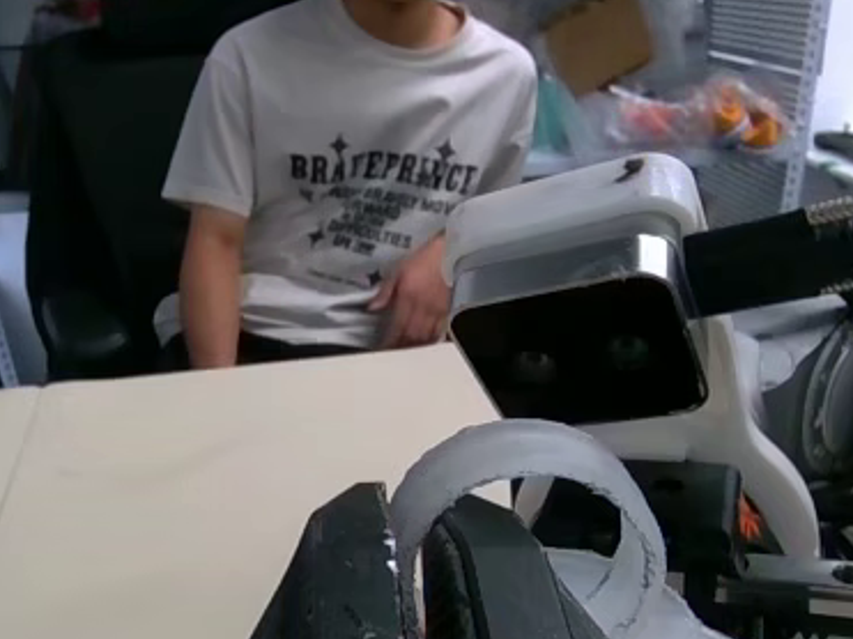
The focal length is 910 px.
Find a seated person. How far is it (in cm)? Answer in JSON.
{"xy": [350, 125], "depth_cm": 110.0}
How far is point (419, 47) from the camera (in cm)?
109.2
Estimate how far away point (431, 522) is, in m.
0.09
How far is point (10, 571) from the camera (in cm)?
48.8
